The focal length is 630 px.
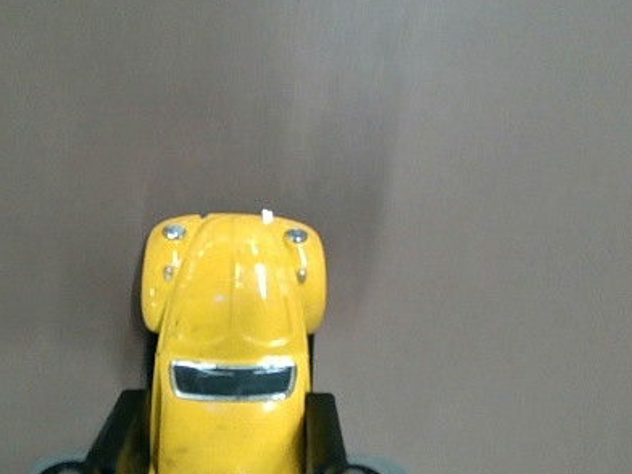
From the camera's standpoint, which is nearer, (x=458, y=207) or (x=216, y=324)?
(x=216, y=324)

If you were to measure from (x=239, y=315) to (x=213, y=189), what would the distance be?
0.142ft

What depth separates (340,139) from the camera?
17.6 centimetres

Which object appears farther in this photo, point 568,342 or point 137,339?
point 568,342

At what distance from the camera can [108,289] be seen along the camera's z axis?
0.169 m

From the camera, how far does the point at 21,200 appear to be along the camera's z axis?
16.3 centimetres

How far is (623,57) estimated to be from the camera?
0.187 metres

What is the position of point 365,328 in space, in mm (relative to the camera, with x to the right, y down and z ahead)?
(14, 26, 182)

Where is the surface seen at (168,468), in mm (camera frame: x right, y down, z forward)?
(-33, 51, 138)

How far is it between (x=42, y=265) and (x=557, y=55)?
0.158 m

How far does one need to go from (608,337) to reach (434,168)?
2.92 inches

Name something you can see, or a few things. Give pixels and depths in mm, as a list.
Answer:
- car (228,410): 139 mm

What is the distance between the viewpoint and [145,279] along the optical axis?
150 mm

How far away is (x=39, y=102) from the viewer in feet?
0.530

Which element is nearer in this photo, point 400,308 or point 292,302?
point 292,302

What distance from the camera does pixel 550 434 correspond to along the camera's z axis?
0.194m

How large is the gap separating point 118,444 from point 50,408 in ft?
0.161

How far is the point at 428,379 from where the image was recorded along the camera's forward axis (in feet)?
0.611
